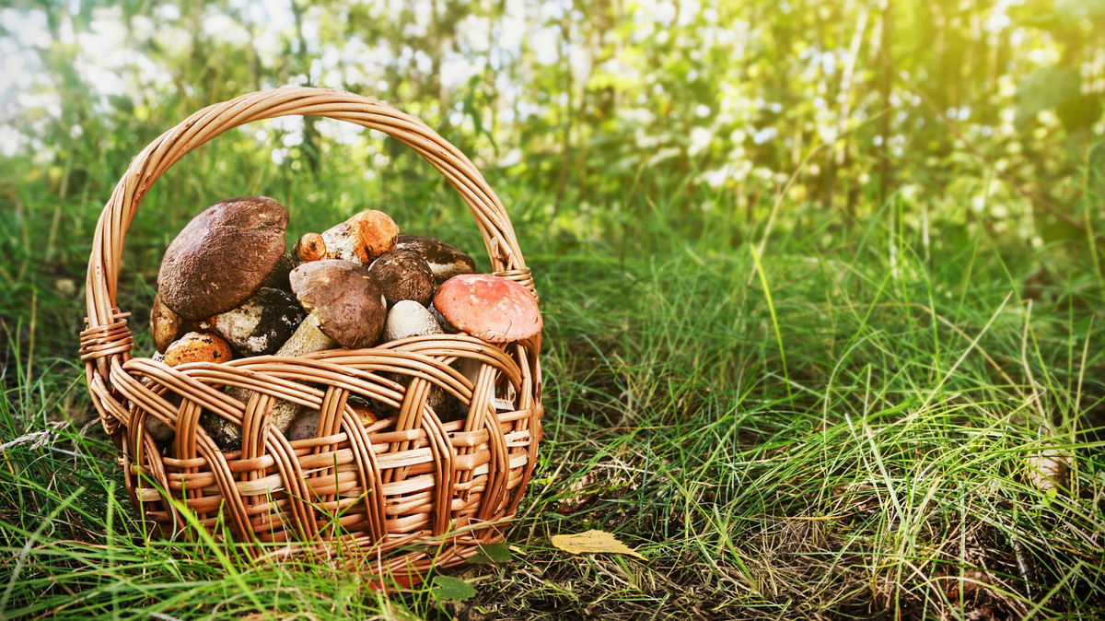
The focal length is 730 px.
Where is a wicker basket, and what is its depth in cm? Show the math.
Pixel: (349, 463)
Endpoints: (94, 241), (508, 520)
Apparent size = sqrt((508 - 94)**2 + (520 - 241)**2) = 499 px
Physical size ~ 30.9 cm
Distance from the camera = focal length * physical size / apparent size = 730 * 30.9 / 499 = 45.2 cm
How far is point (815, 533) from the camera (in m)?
0.540
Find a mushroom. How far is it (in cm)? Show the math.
Pixel: (321, 327)
Endpoints: (225, 449), (366, 270)
Apparent size = sqrt((366 - 225)**2 + (449 - 270)**2) = 228 px
Physical size ~ 14.2 cm
Distance from the camera = focal length * physical size / apparent size = 730 * 14.2 / 228 = 45.5 cm
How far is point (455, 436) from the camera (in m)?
0.463
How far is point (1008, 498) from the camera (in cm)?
52.9
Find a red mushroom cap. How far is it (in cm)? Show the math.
Pixel: (488, 308)
Endpoints: (436, 293), (540, 322)
Apparent size = sqrt((540 - 436)**2 + (322 - 293)**2) = 108 px
Physical size ~ 7.3 cm
Distance from the camera = focal length * physical size / apparent size = 730 * 7.3 / 108 = 49.3 cm
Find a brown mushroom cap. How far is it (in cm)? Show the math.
Pixel: (222, 256)
Endpoints: (166, 305), (281, 205)
Apparent size = sqrt((281 - 166)**2 + (305 - 205)**2) = 152 px
Physical size ~ 9.8 cm
Distance from the camera = focal length * physical size / apparent size = 730 * 9.8 / 152 = 47.1 cm
